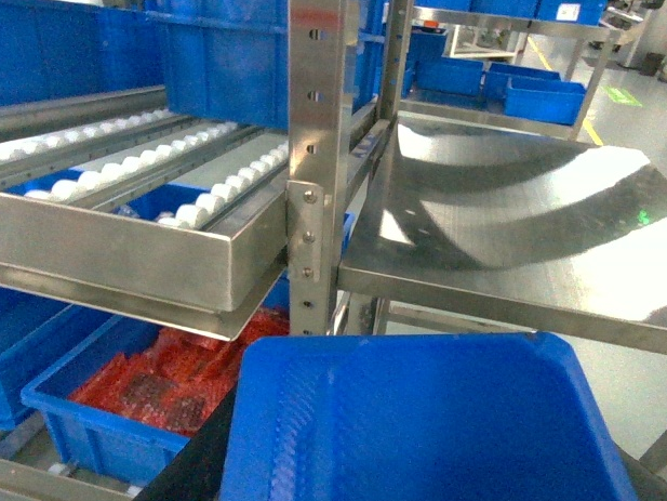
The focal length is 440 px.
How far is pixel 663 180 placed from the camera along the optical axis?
2.660 feet

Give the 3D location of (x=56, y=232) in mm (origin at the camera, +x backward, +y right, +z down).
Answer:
(-358, -223, -15)

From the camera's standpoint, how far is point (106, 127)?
2.328ft

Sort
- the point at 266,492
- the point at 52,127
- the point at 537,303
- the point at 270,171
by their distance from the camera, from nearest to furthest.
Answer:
the point at 266,492, the point at 537,303, the point at 270,171, the point at 52,127

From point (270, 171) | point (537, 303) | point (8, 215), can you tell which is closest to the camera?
point (8, 215)

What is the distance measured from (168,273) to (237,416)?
0.980 feet

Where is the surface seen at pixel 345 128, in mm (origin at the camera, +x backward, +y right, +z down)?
(-414, 11, -115)

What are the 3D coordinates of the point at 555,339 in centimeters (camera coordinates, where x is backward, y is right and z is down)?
(-7.2, 3.7, 1.5)

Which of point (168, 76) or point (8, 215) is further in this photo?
point (168, 76)

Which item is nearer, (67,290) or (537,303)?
(67,290)

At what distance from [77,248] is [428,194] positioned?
1.688 feet

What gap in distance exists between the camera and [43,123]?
699mm

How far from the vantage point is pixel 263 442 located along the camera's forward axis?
0.232ft

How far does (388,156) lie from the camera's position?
2.745ft

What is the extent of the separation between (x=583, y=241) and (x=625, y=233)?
0.288 ft

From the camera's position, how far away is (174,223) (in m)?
0.384

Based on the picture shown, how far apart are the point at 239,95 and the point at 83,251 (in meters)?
0.511

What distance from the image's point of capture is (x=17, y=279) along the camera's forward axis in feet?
1.327

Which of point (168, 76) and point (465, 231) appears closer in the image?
point (465, 231)

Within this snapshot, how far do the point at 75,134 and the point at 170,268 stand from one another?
43.2 cm

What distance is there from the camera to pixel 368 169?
74.1 centimetres

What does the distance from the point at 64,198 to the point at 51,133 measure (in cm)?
27.7

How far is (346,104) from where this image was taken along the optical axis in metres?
0.397
